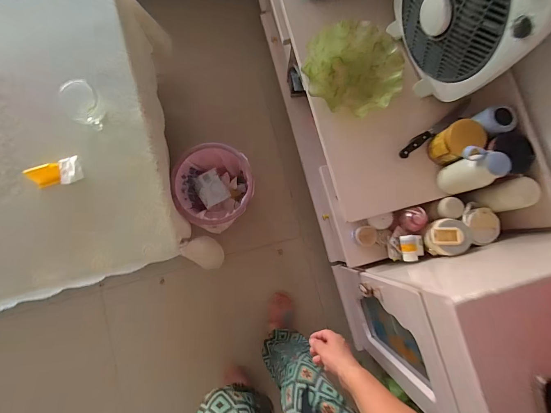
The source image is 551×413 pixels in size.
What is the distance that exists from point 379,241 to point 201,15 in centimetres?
102.5

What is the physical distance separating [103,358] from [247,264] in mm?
848

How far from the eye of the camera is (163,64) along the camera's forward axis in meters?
1.115

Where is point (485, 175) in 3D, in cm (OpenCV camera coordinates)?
(41.0, -6.1, 58.3)

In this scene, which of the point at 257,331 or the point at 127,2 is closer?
the point at 127,2

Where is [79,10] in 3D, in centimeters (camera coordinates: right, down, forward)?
(-51.5, -51.5, 78.2)

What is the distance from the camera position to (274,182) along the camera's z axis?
4.269 feet

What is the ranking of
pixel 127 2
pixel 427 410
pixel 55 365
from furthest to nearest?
1. pixel 55 365
2. pixel 127 2
3. pixel 427 410

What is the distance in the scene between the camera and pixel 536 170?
61.2 cm

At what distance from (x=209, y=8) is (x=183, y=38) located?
148 mm

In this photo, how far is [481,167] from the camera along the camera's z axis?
58.1cm

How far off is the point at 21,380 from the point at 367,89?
1881mm

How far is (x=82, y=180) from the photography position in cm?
72.6

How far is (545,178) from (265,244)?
3.088ft

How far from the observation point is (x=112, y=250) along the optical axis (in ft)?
2.362

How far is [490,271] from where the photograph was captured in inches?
25.52

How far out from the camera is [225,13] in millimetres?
1126

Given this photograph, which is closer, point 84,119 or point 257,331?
point 84,119

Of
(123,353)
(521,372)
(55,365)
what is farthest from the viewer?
(55,365)

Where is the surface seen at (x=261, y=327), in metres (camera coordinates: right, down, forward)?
(-0.060, 0.512, 1.258)

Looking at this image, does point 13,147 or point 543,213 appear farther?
point 13,147

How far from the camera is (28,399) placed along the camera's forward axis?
136.4cm

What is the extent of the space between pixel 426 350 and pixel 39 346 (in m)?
1.675
